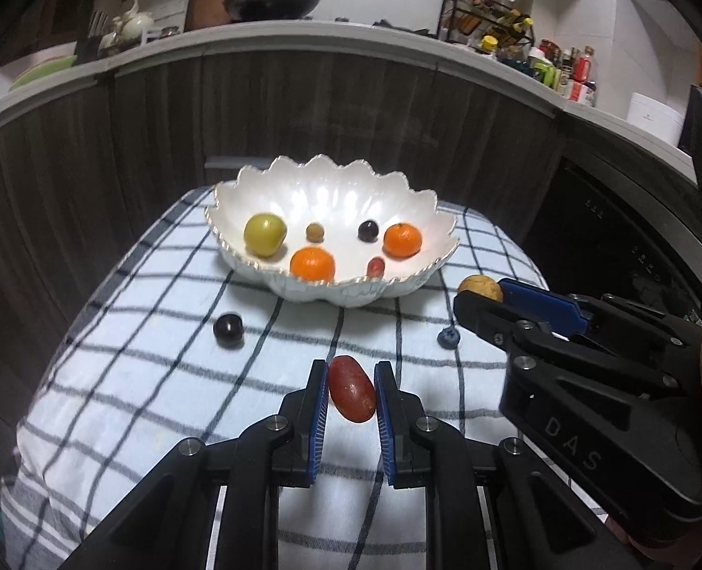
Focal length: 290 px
**Is it the case that the blueberry seen at x=449, y=337 is closer to the camera than the checked cloth seen at x=134, y=390? Return a boolean.**
False

**What's the depth to the spot at pixel x=511, y=126?**
Approximately 589 millimetres.

**Say the depth of the red oblong grape seen at x=351, y=395.**
Approximately 101 millimetres.

